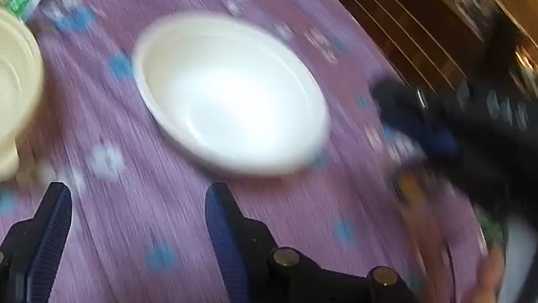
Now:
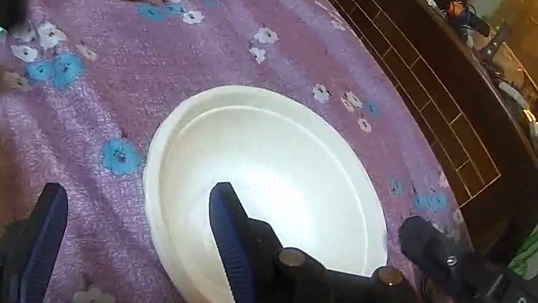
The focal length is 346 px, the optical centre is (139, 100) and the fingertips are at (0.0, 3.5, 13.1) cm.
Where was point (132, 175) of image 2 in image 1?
[132, 78]
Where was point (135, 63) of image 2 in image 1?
[133, 15]
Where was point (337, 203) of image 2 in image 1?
[290, 102]
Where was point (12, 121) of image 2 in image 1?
[49, 52]
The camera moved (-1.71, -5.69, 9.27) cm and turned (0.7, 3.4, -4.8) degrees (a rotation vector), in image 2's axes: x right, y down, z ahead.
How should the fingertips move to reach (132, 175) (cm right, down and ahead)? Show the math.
Same point in image 1: (132, 78)
Lens distortion: small
Without the rotation = (132, 78) rotated by (-0.7, -3.4, 4.8) degrees = (113, 81)
Disparity in y = 81 - 175 = -94 px
Pixels from centre = 81 - 100 = -19 px
Depth = (focal length * move down - pixels from centre * move ahead) / disparity = (346 * (-5.69) - (-19) * 9.27) / (-94) = (-1968.74 - (-176.13)) / (-94) = -1792.61 / (-94) = 19.1 cm
Right of the camera = (x - centre x) * depth / focal length = (132 - 139) * 19.1 / 346 = -0.4 cm
Down from the camera = (y - centre y) * depth / focal length = (175 - 100) * 19.1 / 346 = 4.1 cm
Offset = (right, down, depth) - fingertips = (-0.4, 4.1, 19.1) - (0.0, 3.5, 13.1) = (-0.4, 0.6, 6.0) cm
Between the fingers? no
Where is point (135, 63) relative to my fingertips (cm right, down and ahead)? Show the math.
Same point in image 1: (133, 15)
Lens distortion: small
Without the rotation = (133, 15) rotated by (-0.7, -3.4, 4.8) degrees = (119, 18)
Disparity in y = 18 - 63 = -45 px
Pixels from centre = 18 - 100 = -82 px
Depth = (focal length * move down - pixels from centre * move ahead) / disparity = (346 * (-5.69) - (-82) * 9.27) / (-45) = (-1968.74 - (-760.14)) / (-45) = -1208.6 / (-45) = 26.9 cm
Right of the camera = (x - centre x) * depth / focal length = (135 - 139) * 26.9 / 346 = -0.3 cm
Down from the camera = (y - centre y) * depth / focal length = (63 - 100) * 26.9 / 346 = -2.9 cm
Offset = (right, down, depth) - fingertips = (-0.3, -2.9, 26.9) - (0.0, 3.5, 13.1) = (-0.3, -6.4, 13.8) cm
Between the fingers? no
